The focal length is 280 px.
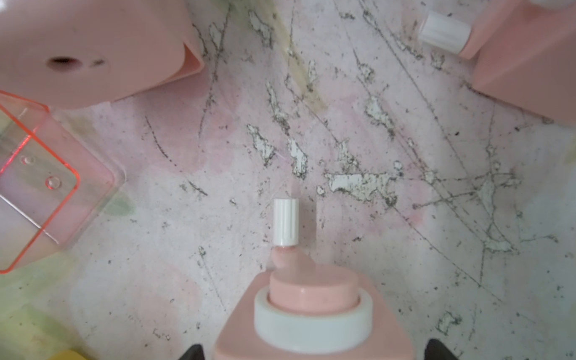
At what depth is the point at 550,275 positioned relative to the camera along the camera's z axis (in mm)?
133

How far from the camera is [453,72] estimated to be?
5.50 inches

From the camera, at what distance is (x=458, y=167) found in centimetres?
13.8

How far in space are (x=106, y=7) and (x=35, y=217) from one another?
123 millimetres

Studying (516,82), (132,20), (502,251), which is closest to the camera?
(132,20)

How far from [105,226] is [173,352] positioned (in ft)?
0.225

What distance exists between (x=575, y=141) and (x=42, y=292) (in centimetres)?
28.1

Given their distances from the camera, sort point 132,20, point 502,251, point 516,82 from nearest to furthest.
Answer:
1. point 132,20
2. point 516,82
3. point 502,251

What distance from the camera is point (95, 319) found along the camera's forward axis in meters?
0.149

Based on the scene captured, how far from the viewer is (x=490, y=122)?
5.41 inches

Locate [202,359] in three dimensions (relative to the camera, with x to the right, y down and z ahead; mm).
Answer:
(-28, 55, 92)

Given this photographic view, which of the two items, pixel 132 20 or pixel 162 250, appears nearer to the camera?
pixel 132 20

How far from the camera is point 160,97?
0.149 meters

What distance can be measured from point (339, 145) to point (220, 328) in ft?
0.348

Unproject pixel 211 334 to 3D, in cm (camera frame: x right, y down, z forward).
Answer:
(-3.9, 7.4, 14.4)

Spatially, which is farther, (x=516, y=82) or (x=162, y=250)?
(x=162, y=250)

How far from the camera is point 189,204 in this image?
14.7 cm

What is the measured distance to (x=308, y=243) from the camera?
0.467 feet

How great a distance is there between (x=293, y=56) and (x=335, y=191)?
0.066 metres

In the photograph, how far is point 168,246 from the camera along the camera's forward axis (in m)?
0.147

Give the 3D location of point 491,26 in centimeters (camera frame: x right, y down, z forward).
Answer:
(8.1, -5.7, 10.9)

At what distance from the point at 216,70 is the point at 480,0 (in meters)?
0.137

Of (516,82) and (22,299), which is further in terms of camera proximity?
(22,299)
